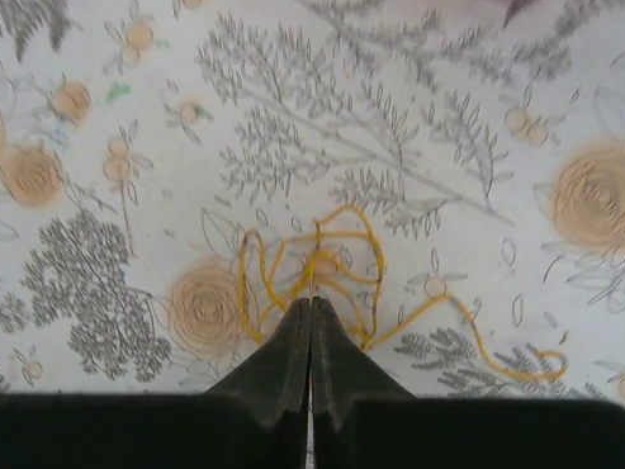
(1) Along the viewing direction, how far away is the spot at pixel column 509, row 53? Round it.
Solution: 21 centimeters
(2) Depth estimate for the spot at pixel column 217, row 126, please. Round it.
Solution: 22 centimeters
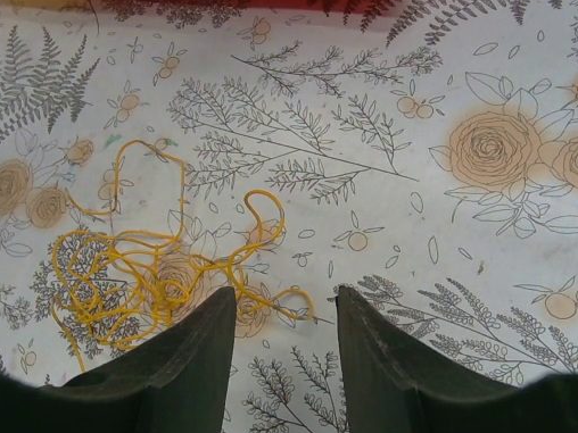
(3) Along the viewing direction, how far away is the spot at pixel column 513, row 350? Round it.
Solution: 18 centimeters
(4) Depth estimate for the spot at pixel column 485, row 22, please. Round it.
Solution: 24 centimeters
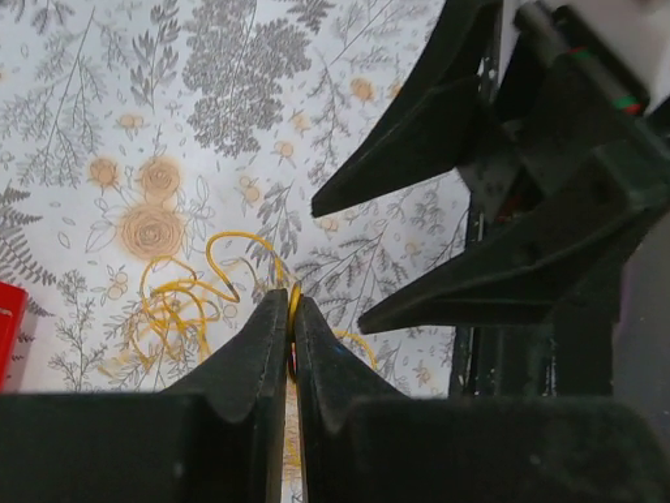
(5) Along the viewing direction, how far away is the spot at pixel column 8, row 458? Round it.
Solution: 3 centimeters
(6) Depth estimate for the spot at pixel column 48, row 37, please. Round it.
Solution: 36 centimeters
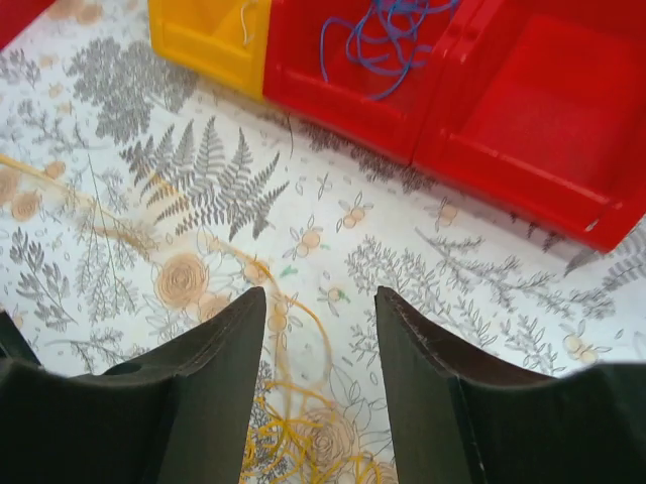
(7) Along the viewing direction, how far away is the spot at pixel column 295, row 349? Round it.
Solution: 25 centimeters
(8) Depth estimate for the spot at pixel column 113, row 320, please. Round it.
Solution: 29 centimeters
